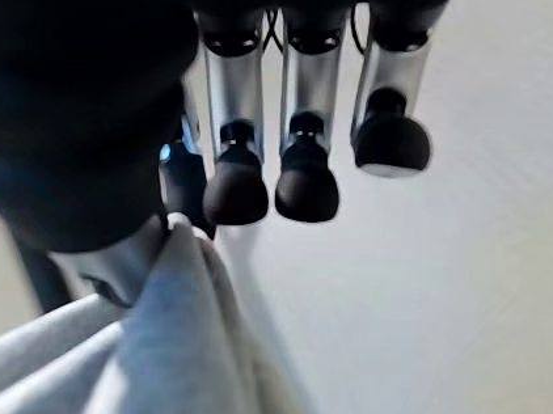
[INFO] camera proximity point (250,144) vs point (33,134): Point (33,134).
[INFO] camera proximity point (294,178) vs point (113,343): Point (113,343).
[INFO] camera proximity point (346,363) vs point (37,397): Point (37,397).
